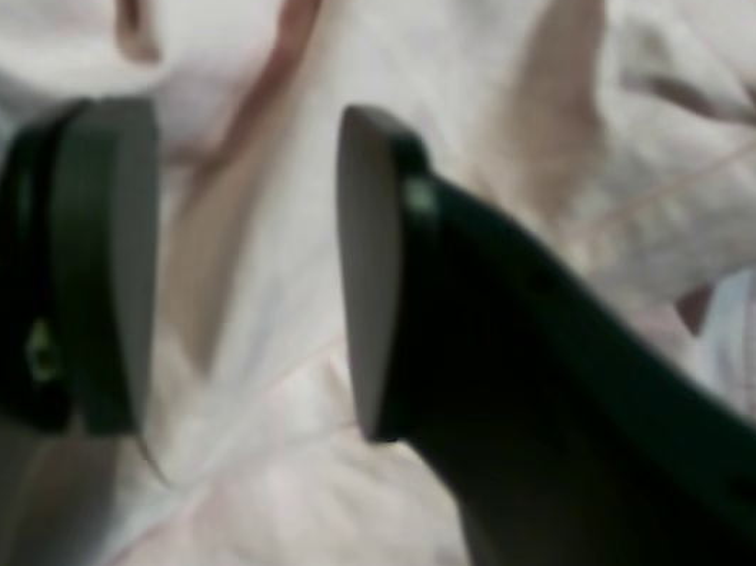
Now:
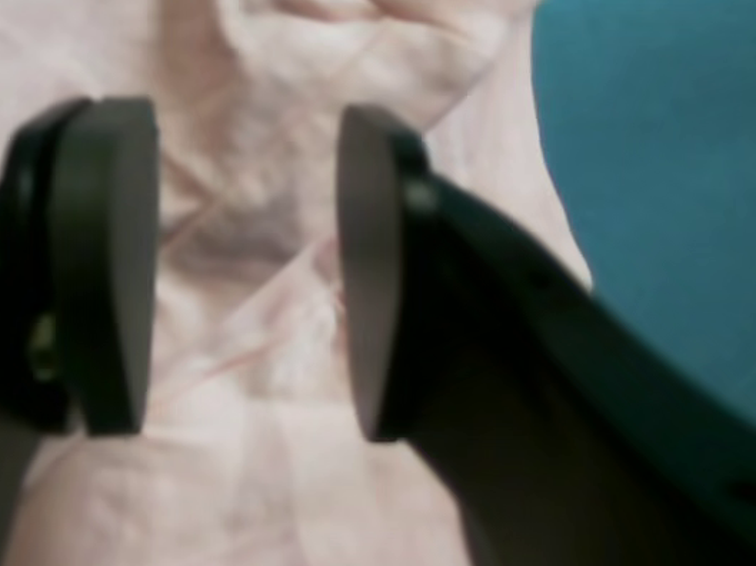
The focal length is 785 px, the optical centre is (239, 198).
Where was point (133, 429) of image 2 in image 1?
on the gripper
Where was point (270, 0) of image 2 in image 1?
[650, 81]
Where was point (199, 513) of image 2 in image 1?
[419, 536]
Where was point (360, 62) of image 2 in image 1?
[731, 164]
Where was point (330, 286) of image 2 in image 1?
hidden
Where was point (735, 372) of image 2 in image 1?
out of view
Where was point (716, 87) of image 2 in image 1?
out of view
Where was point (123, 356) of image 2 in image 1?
on the gripper
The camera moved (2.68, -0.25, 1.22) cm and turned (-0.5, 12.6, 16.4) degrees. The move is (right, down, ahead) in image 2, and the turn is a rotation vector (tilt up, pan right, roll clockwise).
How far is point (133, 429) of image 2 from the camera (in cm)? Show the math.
In image 1: it moves with the camera, so can't triangulate
Estimated depth ≈ 9.9 cm
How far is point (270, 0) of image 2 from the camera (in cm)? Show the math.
In image 1: (650, 81)
Lens distortion: small
Without the rotation = (650, 81) rotated by (0.5, -12.6, -16.4) degrees = (407, 4)
Disparity in x = 407 - 270 = 137 px
Pixels from centre = 407 - 239 = 168 px
Depth = (focal length * move right - pixels from centre * move ahead) / disparity = (785 * 2.68 - 168 * 1.22) / 137 = (2103.8 - 204.96) / 137 = 1898.84 / 137 = 13.9 cm
